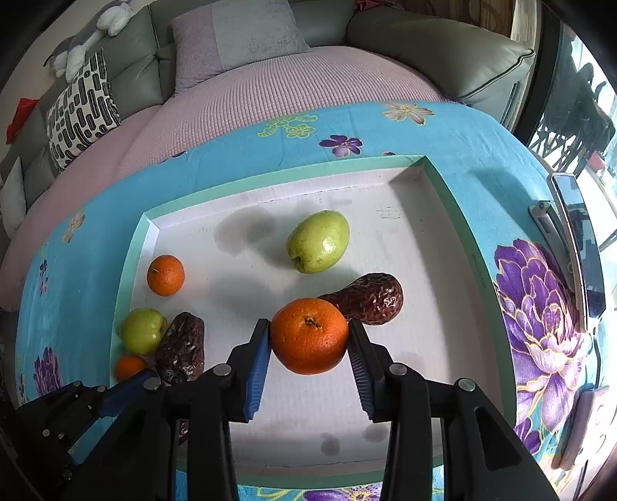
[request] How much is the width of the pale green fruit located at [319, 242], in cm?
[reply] around 4.6 cm
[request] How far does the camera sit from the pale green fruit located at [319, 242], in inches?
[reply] around 5.8 in
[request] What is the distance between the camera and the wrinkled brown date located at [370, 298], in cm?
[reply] around 13.1 cm
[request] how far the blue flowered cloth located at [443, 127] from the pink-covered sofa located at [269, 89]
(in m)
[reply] around 0.315 m
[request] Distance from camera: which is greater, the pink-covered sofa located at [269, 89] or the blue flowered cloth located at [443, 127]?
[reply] the pink-covered sofa
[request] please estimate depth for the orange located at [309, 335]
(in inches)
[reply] around 4.0 in
